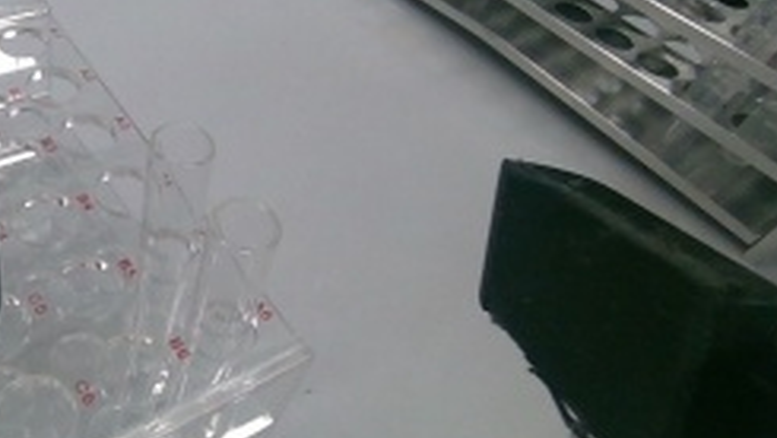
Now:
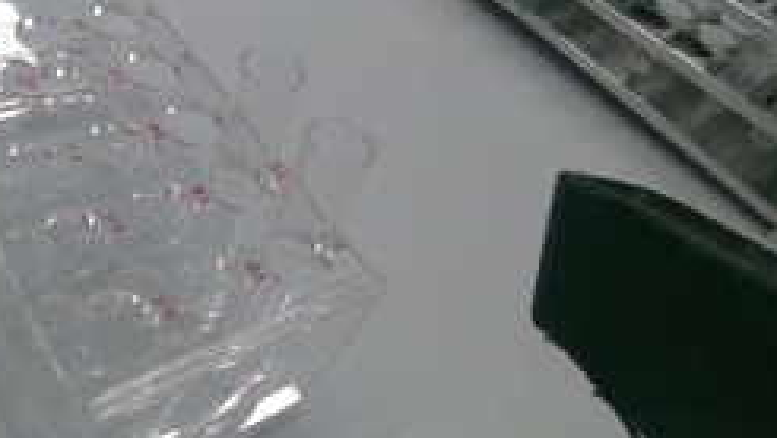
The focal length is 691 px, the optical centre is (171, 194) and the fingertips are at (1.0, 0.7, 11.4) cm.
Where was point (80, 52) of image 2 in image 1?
[16, 121]
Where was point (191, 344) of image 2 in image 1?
[112, 427]
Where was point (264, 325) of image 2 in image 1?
[183, 407]
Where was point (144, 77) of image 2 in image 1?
[79, 144]
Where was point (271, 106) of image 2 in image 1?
[188, 180]
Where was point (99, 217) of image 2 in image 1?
[23, 299]
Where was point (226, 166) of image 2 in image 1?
[154, 237]
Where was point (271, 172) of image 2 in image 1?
[198, 240]
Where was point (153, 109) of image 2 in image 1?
[85, 179]
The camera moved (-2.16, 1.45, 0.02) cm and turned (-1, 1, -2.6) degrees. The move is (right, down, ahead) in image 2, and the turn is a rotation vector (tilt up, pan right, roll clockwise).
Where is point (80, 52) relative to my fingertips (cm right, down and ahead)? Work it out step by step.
Match in image 1: (16, 121)
Lens distortion: small
Corrected for the turn = (16, 121) rotated by (1, -1, 2.6) degrees = (7, 101)
Shift in x = 7 - 80 = -73 px
Pixels from centre = 7 - 171 = -164 px
Depth = (focal length × move right - pixels from centre × move ahead) / shift = (691 × (-2.16) - (-164) × 0.02) / (-73) = (-1492.56 - (-3.28)) / (-73) = -1489.28 / (-73) = 20.4 cm
Right of the camera = (x - centre x) × depth / focal length = (80 - 171) × 20.4 / 691 = -2.7 cm
Down from the camera = (y - centre y) × depth / focal length = (52 - 194) × 20.4 / 691 = -4.2 cm
Offset = (right, down, depth) - fingertips = (-2.7, -4.2, 20.4) - (1.0, 0.7, 11.4) = (-3.7, -4.9, 9.0) cm
Between the fingers? no
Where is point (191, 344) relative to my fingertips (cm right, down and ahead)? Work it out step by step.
Match in image 1: (112, 427)
Lens distortion: small
Corrected for the turn = (112, 427) rotated by (1, -1, 2.6) degrees = (90, 411)
Shift in x = 90 - 191 = -101 px
Pixels from centre = 90 - 171 = -81 px
Depth = (focal length × move right - pixels from centre × move ahead) / shift = (691 × (-2.16) - (-81) × 0.02) / (-101) = (-1492.56 - (-1.62)) / (-101) = -1490.94 / (-101) = 14.8 cm
Right of the camera = (x - centre x) × depth / focal length = (191 - 171) × 14.8 / 691 = 0.4 cm
Down from the camera = (y - centre y) × depth / focal length = (344 - 194) × 14.8 / 691 = 3.2 cm
Offset = (right, down, depth) - fingertips = (0.4, 3.2, 14.8) - (1.0, 0.7, 11.4) = (-0.6, 2.5, 3.4) cm
Between the fingers? no
